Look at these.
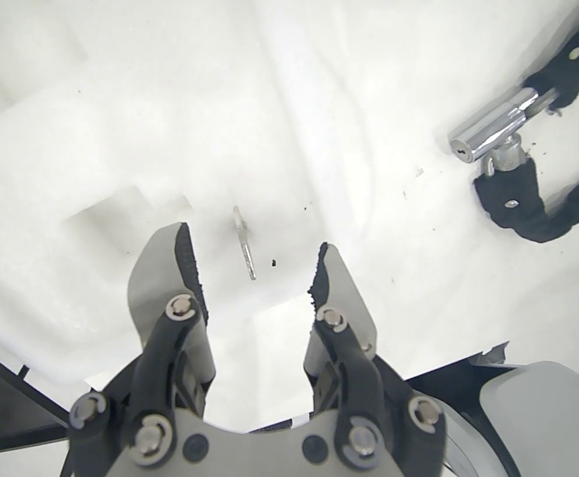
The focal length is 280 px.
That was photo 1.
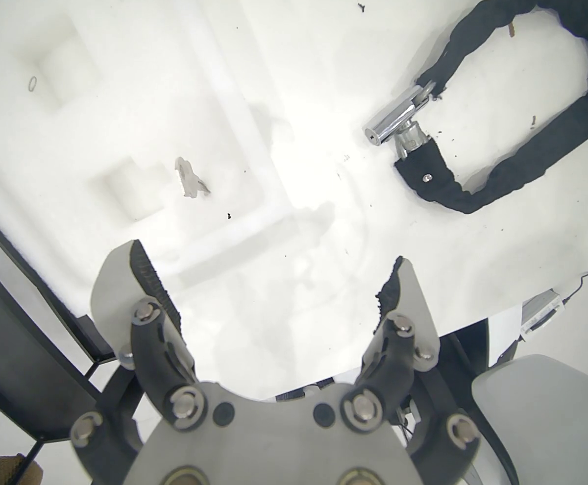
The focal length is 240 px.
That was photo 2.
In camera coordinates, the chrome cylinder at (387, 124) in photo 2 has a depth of 18.4 centimetres.
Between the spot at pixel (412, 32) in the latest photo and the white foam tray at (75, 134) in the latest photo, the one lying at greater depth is the spot at pixel (412, 32) in the latest photo.
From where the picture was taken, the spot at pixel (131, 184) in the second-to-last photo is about 11.5 centimetres away.
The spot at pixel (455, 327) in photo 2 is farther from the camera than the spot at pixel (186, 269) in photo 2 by 10.7 centimetres.
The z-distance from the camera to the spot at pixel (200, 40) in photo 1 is 9.4 centimetres.
